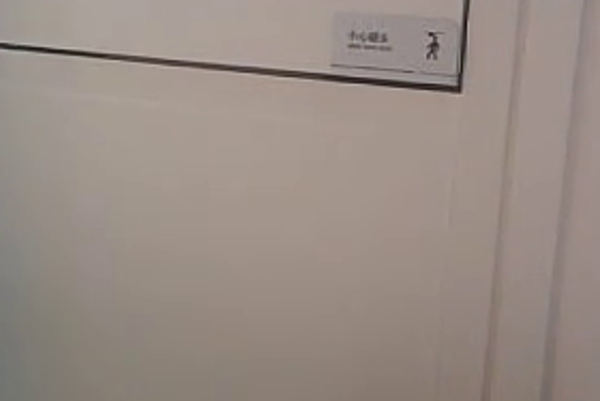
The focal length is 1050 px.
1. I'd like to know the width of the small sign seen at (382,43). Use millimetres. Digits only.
66
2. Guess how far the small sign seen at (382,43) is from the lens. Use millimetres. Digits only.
1192
